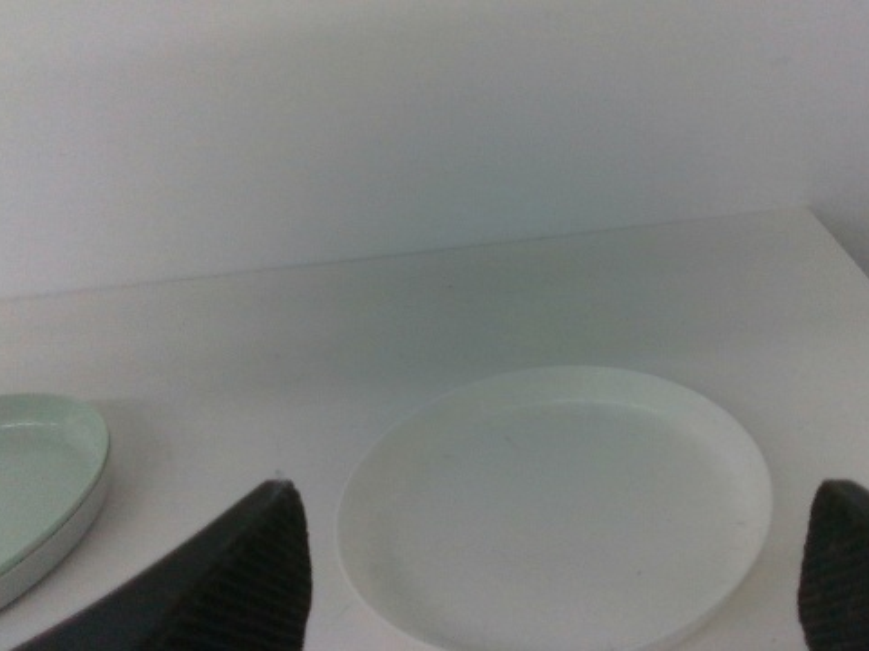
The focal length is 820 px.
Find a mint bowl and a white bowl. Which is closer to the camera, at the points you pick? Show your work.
Mint bowl: at (8, 490), depth ≈ 42.8 cm
White bowl: at (560, 498), depth ≈ 37.1 cm
Compare the depths: 37.1 < 42.8
Closer: white bowl
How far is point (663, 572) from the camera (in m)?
0.32
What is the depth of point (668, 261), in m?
0.58
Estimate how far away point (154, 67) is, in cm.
58.3
